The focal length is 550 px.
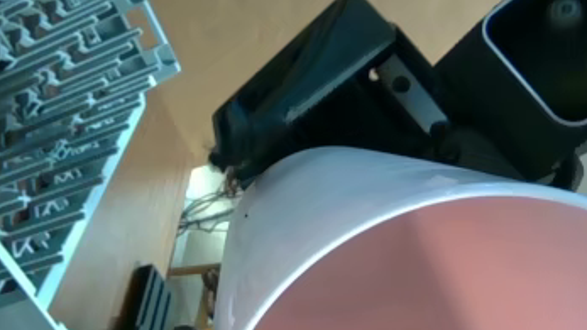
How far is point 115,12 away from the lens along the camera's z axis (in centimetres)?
69.0

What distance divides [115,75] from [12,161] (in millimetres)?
190

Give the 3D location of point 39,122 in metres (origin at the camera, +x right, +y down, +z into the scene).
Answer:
(-0.255, -0.043, 0.522)

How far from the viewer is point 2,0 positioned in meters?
0.520

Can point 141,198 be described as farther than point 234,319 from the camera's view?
Yes

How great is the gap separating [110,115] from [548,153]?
48.7 cm

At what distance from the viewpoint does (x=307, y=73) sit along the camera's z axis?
0.156 meters

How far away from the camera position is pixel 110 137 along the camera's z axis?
1.868 ft

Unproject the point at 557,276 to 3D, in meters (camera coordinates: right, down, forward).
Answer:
(0.049, 0.021, 0.112)

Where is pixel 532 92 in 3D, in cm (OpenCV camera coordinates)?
(7.2, -2.2, 18.1)

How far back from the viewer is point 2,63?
50.2 cm

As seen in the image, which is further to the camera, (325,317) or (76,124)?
(76,124)

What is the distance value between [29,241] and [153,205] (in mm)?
321

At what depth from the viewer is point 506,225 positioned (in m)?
0.112

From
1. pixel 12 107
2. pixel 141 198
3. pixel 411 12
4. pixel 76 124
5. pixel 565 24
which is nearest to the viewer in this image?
pixel 565 24

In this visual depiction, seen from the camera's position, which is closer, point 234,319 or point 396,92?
point 234,319

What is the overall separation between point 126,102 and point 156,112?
294 mm

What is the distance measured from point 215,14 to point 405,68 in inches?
28.29

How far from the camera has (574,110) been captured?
0.179 meters

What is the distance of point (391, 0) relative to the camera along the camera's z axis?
85.5cm

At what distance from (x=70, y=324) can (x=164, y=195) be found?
1.120 feet

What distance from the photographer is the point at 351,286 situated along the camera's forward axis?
13.9cm

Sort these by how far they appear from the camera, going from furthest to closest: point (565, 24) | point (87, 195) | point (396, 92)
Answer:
point (87, 195) → point (396, 92) → point (565, 24)
